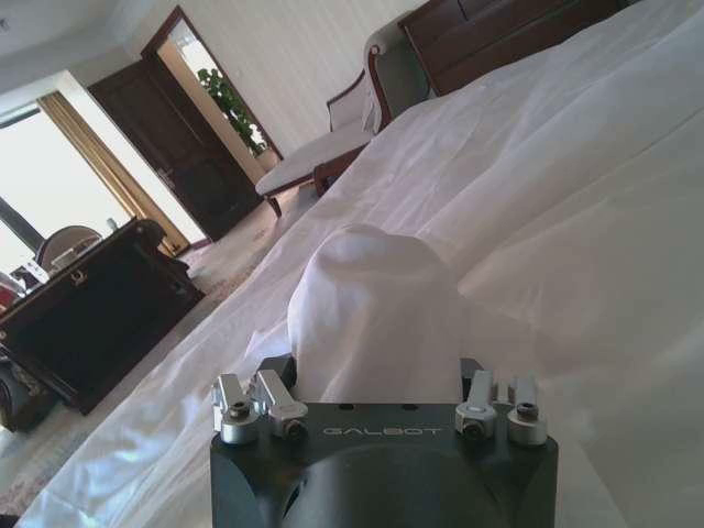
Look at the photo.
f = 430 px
Input: need distance the point at (209, 128) to the door at pixel (175, 143)
Output: Roughly 0.44 meters.
Input: Which sits further from the lens, the point at (278, 303) or the point at (281, 110)?
Output: The point at (281, 110).
Input: Between the point at (535, 118) and the point at (143, 212), which is at greater depth?
Output: The point at (143, 212).
